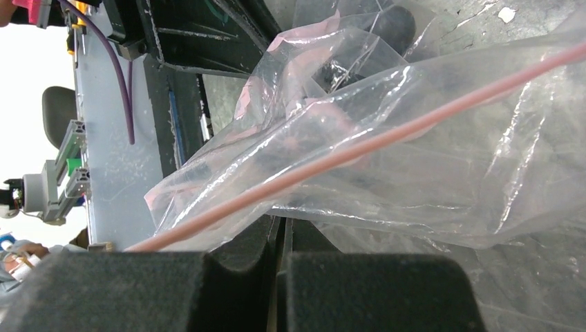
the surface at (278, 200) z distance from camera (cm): 12.5
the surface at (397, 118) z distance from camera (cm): 14.0
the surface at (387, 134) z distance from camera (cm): 13.6
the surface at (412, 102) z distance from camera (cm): 14.3
